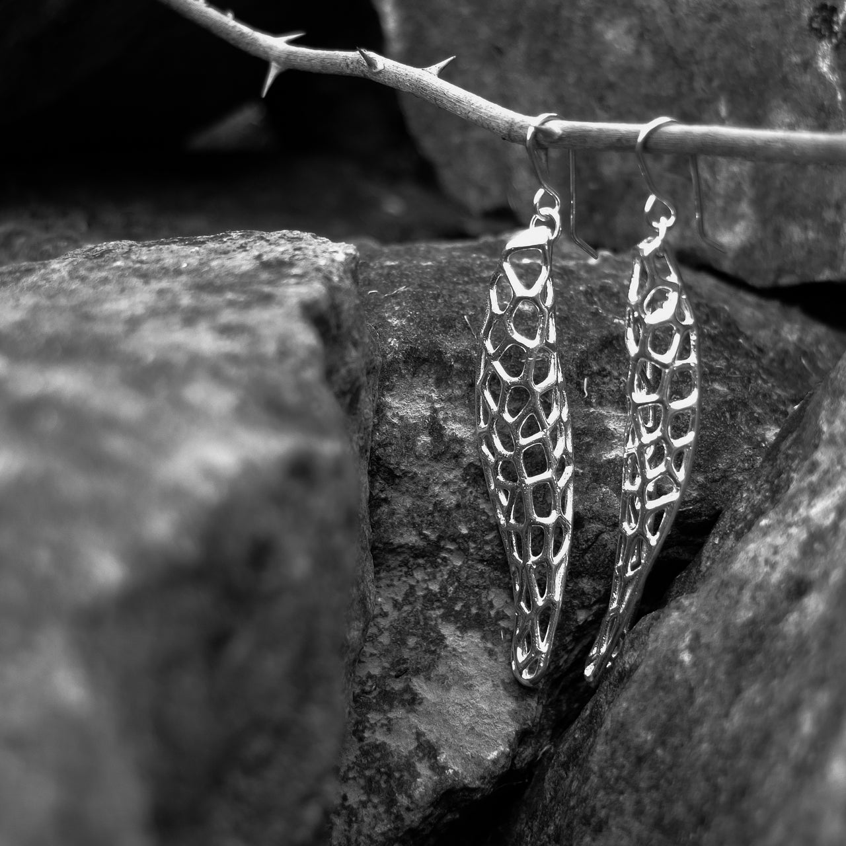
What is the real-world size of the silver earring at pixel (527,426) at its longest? I make the silver earring at pixel (527,426) about 74 mm.
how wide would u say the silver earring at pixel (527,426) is 12 mm, roughly.
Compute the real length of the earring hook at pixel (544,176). I make the earring hook at pixel (544,176) about 19 mm.
